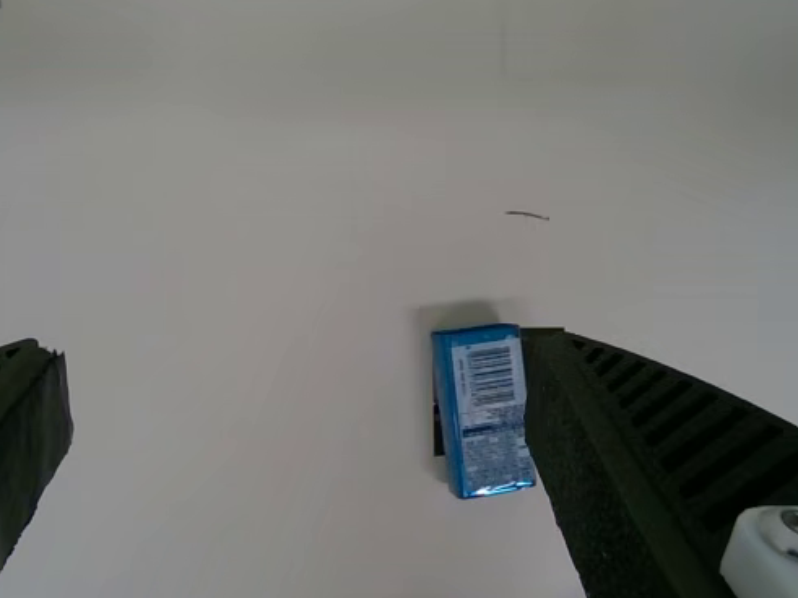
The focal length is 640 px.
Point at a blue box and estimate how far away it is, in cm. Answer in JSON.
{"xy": [477, 361], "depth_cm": 29.1}
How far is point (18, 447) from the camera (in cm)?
9.5
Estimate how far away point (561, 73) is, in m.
0.317
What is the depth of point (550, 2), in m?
0.315
